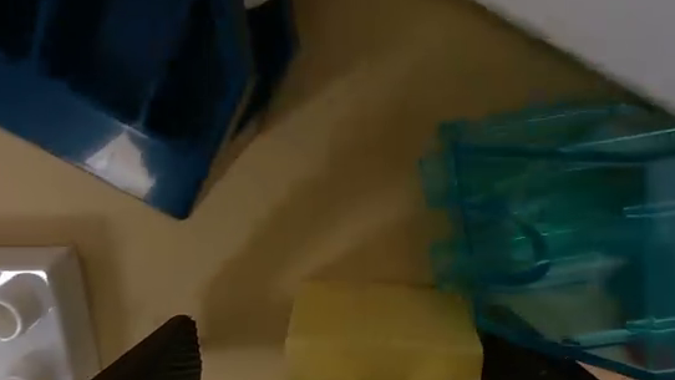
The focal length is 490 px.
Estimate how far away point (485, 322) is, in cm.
7.4
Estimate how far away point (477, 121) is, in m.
0.083
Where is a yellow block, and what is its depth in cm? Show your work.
Position in the image: (384, 358)
Edge pixels: (288, 370), (480, 370)
Size in the image = 480 − 288 = 192 px
True size ≈ 3.1 cm
Distance = focal length × true size / size in the image = 490 × 3.1 / 192 = 7.9 cm
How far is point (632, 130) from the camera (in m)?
0.063
